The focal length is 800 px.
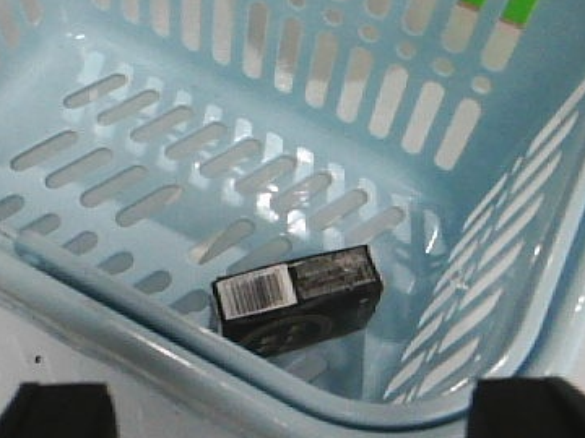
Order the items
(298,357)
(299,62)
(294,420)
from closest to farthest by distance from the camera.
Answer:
(294,420) → (298,357) → (299,62)

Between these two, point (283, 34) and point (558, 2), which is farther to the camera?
point (283, 34)

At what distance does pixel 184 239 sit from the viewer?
40.6 centimetres

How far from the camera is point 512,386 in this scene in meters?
0.11

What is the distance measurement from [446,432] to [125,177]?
272mm

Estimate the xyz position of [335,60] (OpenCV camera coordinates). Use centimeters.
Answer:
(2.1, -7.8, 39.5)

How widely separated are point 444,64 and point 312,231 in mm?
109

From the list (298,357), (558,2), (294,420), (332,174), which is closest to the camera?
(294,420)

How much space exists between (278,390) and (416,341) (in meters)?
0.19

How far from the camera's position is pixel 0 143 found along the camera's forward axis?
423mm

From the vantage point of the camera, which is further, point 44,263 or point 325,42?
point 325,42

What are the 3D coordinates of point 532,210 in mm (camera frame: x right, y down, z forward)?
(79, -3, 267)

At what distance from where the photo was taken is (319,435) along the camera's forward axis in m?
0.19

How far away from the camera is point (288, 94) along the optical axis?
1.414 ft

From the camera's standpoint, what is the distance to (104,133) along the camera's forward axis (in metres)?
0.43

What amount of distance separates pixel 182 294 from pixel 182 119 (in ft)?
0.35

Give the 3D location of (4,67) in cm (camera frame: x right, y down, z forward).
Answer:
(-15.5, -8.1, 42.9)

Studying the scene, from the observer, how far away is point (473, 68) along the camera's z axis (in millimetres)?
357

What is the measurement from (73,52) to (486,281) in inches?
11.25

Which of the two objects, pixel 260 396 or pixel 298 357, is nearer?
pixel 260 396

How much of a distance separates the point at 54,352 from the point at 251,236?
112 millimetres

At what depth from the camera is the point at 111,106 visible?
443 mm

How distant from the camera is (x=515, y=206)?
299 millimetres
